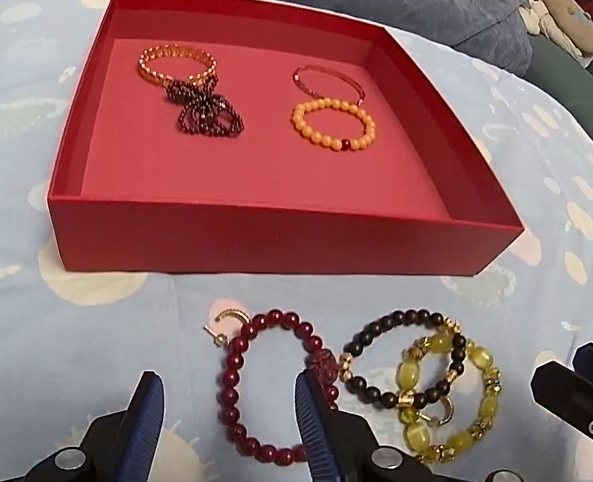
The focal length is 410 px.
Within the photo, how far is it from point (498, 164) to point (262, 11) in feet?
0.82

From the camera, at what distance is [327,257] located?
0.20 m

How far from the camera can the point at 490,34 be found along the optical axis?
1008mm

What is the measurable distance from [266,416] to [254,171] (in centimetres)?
14.0

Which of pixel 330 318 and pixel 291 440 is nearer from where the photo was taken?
pixel 291 440

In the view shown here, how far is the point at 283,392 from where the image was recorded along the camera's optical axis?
168 mm

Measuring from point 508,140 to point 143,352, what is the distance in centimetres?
41.5

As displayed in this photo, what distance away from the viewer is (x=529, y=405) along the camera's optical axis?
0.20m

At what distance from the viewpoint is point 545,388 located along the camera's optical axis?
0.456 ft

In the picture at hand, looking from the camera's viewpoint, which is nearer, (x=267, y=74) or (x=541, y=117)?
(x=267, y=74)

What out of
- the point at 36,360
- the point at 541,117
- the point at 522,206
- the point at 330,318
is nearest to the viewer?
the point at 36,360

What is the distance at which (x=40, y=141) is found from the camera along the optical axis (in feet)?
0.68

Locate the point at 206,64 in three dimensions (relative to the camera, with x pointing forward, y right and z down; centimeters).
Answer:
(30.1, -6.6, -14.1)

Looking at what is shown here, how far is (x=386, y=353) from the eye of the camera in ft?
0.64

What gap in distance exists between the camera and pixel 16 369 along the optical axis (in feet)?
0.44

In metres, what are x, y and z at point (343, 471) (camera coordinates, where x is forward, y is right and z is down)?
(0.075, 0.011, 0.046)

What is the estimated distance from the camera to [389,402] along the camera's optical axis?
0.560 ft

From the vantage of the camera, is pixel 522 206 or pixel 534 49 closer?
pixel 522 206

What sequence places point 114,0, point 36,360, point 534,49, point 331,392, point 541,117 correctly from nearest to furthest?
point 36,360 < point 331,392 < point 114,0 < point 541,117 < point 534,49

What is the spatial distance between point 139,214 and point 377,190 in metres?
0.17

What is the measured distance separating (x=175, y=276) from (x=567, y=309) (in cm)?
28.6

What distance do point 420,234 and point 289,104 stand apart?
0.510ft

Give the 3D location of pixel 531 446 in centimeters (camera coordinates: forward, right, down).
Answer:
(18.9, 14.1, 11.2)
